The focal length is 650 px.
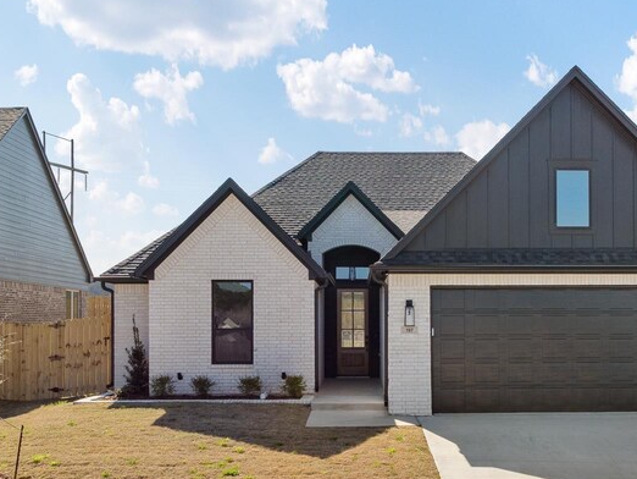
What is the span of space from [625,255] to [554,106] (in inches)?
129

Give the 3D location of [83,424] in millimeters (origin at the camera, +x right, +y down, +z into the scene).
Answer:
(-4118, 3308, 11769)

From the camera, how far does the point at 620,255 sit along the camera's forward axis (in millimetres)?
12273

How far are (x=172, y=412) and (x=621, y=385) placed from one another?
28.8 feet

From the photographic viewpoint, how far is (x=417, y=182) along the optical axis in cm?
2097

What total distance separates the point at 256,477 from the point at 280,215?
11760mm

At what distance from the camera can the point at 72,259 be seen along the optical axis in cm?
2647

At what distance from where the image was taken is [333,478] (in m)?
7.91

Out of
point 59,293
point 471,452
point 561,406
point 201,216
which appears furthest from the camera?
point 59,293

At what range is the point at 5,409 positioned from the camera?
48.4 ft

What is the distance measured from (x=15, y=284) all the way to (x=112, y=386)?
765cm

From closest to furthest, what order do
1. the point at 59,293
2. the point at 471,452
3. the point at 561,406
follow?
the point at 471,452
the point at 561,406
the point at 59,293

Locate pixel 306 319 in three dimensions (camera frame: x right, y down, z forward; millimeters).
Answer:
(-228, 1845, 14829)

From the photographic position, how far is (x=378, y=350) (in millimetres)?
17468

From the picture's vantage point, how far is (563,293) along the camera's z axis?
1224cm

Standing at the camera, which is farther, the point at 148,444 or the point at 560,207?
the point at 560,207

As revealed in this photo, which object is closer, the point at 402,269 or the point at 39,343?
the point at 402,269

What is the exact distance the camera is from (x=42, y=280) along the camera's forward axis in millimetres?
23869

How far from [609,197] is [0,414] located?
526 inches

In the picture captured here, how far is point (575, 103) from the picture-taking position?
505 inches

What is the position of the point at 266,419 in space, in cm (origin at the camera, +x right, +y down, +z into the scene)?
(-93, 331, 1181)

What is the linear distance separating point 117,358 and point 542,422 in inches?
388
